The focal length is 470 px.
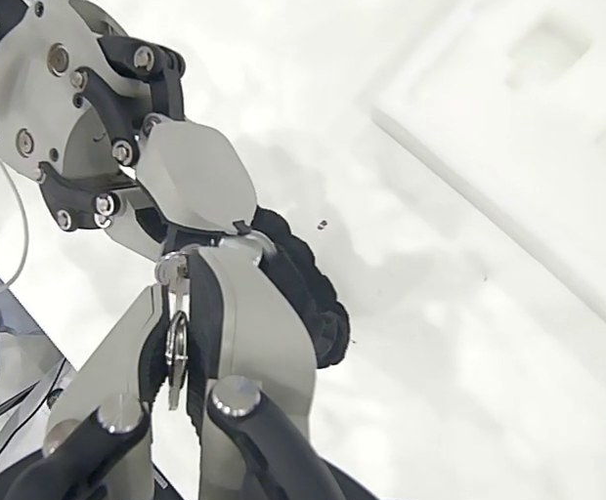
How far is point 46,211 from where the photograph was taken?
1.668 ft

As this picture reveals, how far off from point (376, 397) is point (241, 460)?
357 mm

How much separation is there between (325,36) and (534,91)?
0.182 metres

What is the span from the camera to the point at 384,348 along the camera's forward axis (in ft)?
1.377

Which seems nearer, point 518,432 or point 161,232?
point 161,232

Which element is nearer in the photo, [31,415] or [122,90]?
[122,90]

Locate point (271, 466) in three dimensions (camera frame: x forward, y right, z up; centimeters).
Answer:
(7.3, -0.5, -3.5)

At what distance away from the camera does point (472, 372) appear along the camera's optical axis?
40.5 centimetres

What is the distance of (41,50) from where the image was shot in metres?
0.173

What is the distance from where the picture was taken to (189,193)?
16.0cm

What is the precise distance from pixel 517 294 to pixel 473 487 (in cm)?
16.0

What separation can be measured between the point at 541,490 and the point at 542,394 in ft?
0.248

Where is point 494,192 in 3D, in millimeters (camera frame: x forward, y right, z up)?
(385, 139, 42)

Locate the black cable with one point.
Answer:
(311,286)

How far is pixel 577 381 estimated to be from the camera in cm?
39.0

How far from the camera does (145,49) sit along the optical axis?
170mm

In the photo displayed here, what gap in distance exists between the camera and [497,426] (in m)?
0.397
